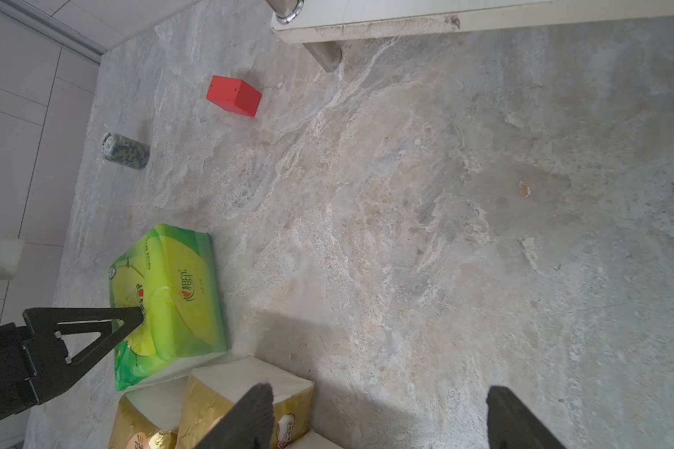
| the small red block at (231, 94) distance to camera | 34 cm |
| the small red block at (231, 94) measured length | 6 cm |
